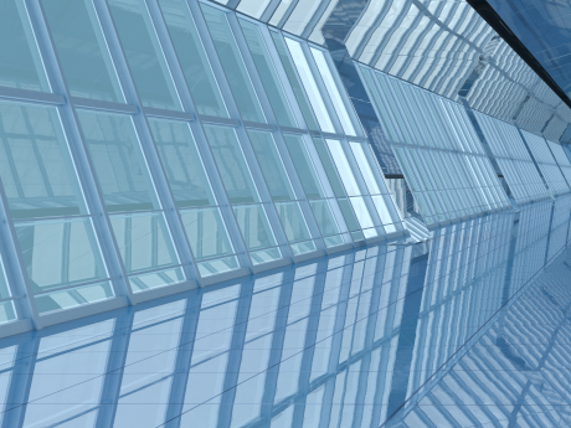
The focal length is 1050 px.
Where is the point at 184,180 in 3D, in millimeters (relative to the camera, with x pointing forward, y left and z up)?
(34090, 3146, 1007)

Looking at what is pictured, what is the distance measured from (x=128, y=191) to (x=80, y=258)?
2.79 metres

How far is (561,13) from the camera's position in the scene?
742 inches

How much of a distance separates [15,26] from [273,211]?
80.1 feet

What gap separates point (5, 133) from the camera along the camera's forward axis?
38018 millimetres

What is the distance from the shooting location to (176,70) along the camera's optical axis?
15864mm

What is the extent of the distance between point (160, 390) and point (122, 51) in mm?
8346

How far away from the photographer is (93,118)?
35835mm

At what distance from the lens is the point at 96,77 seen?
36347 mm

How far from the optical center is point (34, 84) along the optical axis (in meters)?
37.6

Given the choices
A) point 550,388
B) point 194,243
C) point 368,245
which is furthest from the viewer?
point 194,243

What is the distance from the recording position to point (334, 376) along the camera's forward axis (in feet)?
21.0

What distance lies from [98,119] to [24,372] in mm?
29119

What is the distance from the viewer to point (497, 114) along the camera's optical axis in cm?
5527

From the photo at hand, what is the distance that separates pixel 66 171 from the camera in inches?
1422

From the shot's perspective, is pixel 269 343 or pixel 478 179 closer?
pixel 269 343

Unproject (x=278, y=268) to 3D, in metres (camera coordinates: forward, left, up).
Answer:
(16.47, 0.12, -0.74)

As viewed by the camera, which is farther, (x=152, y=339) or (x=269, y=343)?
(x=152, y=339)

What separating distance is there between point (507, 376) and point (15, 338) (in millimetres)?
4678

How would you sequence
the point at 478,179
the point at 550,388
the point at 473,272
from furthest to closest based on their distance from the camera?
the point at 478,179 > the point at 473,272 > the point at 550,388

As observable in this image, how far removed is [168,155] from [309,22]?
14.5 meters

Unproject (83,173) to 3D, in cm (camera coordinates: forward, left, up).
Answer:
(1194, 223, 42)

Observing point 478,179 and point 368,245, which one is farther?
point 478,179
